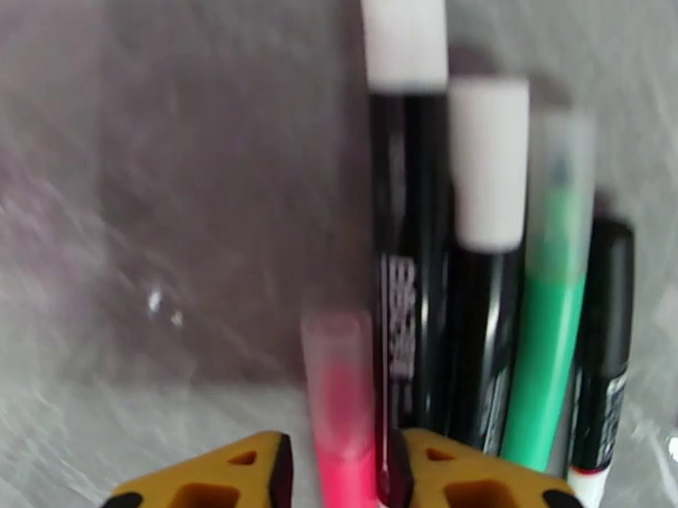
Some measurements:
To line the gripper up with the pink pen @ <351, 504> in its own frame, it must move 0.031 m down.
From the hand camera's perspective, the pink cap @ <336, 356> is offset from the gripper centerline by 0.015 m up.
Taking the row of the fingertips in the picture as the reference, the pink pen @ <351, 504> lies below it.
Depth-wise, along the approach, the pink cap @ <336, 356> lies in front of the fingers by 0.014 m.
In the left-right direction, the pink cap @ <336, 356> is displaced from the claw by 0.005 m left.
